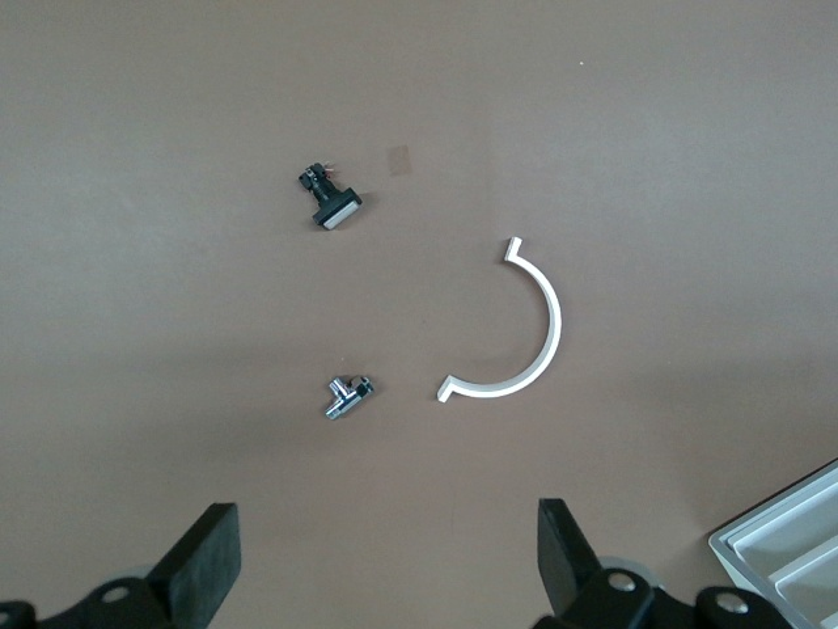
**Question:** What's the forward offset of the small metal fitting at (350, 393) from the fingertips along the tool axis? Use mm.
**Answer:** 385

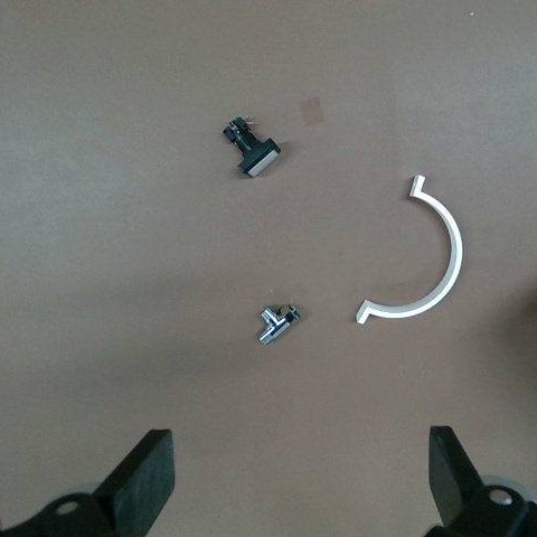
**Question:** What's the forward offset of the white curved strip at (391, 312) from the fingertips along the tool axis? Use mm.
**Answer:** 373

